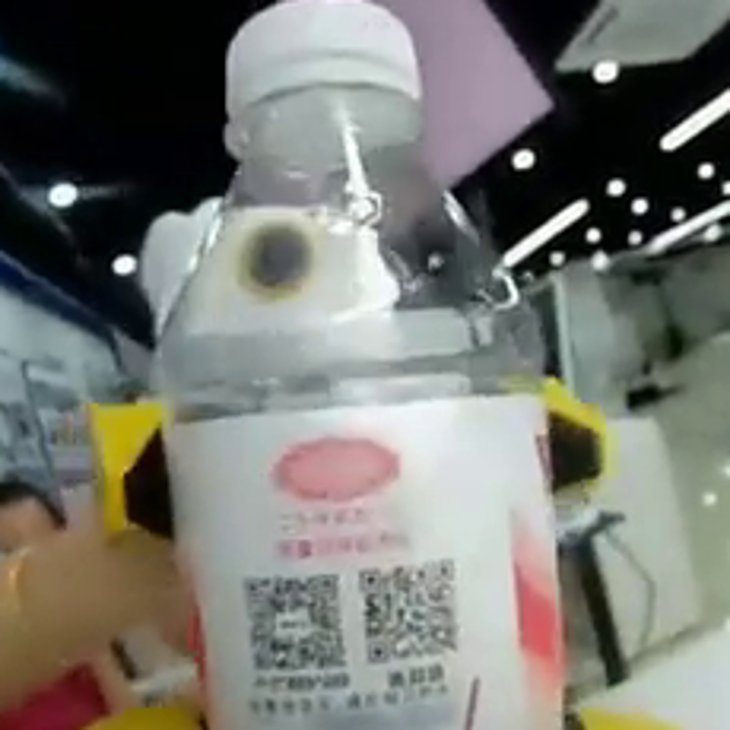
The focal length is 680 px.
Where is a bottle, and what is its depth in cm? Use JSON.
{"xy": [347, 366], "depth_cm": 8.0}
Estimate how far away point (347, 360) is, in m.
0.080
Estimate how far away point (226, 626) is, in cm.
8.2
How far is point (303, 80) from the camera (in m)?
0.096
